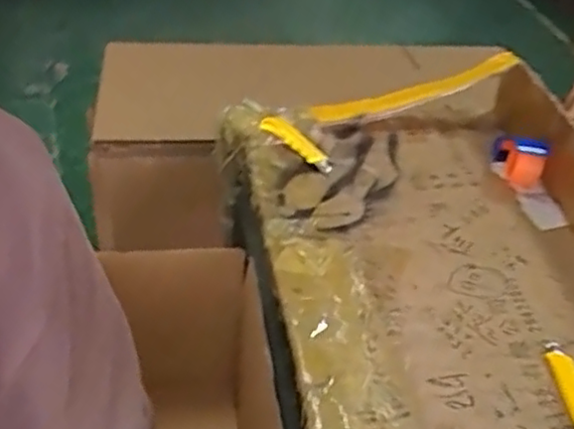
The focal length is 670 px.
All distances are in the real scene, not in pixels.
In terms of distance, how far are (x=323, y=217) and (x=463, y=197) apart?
0.24 meters

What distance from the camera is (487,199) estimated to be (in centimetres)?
111.1

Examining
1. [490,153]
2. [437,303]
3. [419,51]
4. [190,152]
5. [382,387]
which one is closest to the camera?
[382,387]

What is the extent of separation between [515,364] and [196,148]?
0.75m

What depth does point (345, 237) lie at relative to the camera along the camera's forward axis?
3.406ft

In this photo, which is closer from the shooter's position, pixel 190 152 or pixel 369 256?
pixel 369 256

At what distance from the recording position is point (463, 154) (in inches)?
47.23

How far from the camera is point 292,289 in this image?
94.3cm

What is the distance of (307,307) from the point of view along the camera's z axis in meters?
0.93

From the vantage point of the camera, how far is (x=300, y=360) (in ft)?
2.88

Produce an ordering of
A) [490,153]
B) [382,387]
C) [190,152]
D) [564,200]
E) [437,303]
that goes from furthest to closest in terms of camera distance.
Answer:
[190,152], [490,153], [564,200], [437,303], [382,387]

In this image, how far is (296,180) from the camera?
3.722ft

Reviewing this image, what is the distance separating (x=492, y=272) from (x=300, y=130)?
40.1cm

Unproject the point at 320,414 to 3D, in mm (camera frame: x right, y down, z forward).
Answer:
(41, 244, 813)

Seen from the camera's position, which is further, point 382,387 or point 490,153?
point 490,153

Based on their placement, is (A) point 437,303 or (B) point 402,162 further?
(B) point 402,162

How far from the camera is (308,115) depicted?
1.19 meters

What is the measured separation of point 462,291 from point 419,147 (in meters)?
0.35

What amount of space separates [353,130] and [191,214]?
1.372ft

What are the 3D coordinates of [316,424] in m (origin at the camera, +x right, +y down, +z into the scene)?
(0.036, 0.254, 0.807)

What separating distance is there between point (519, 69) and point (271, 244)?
20.75 inches

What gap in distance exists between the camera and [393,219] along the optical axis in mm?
1093

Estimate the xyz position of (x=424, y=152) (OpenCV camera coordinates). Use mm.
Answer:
(249, -112, 1218)
